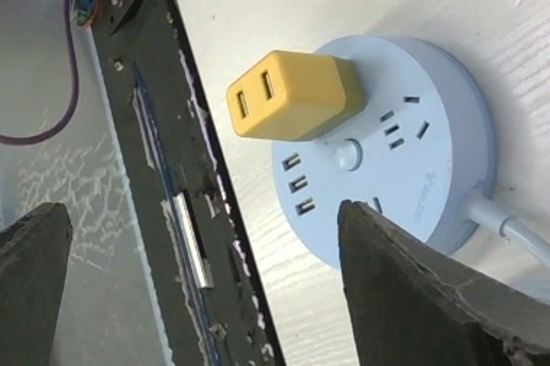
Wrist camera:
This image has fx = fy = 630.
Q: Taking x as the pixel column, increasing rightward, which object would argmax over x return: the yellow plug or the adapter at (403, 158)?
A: The adapter
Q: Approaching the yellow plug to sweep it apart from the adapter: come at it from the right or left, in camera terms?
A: Right
